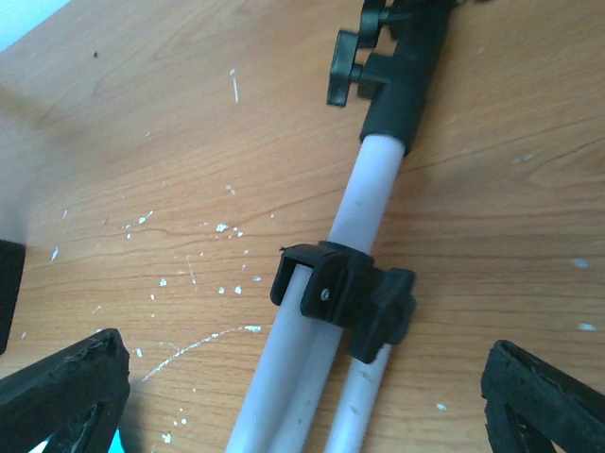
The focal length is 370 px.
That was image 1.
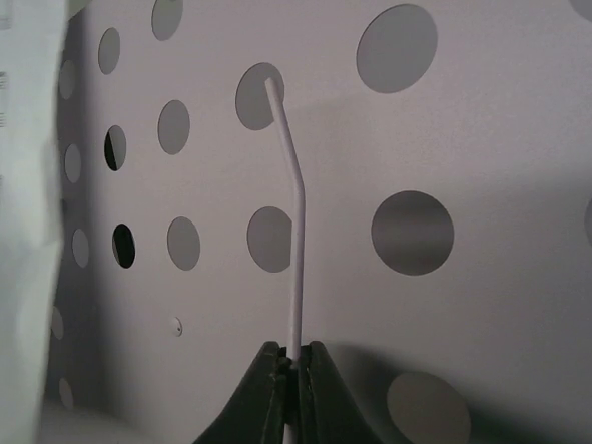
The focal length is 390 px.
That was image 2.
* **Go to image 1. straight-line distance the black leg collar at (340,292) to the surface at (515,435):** 6.4 cm
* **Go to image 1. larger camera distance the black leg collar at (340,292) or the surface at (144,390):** the surface at (144,390)
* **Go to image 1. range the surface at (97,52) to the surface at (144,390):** 37.3 cm
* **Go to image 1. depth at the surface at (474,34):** 18.6 cm
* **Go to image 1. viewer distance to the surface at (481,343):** 14.4 cm
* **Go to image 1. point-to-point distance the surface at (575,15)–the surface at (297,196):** 15.4 cm
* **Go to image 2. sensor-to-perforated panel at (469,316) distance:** 8.9 cm
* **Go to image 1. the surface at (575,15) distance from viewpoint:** 16.4 cm
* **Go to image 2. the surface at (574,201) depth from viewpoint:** 7.6 cm
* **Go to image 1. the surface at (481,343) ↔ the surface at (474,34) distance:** 15.0 cm
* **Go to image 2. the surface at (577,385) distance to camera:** 7.8 cm
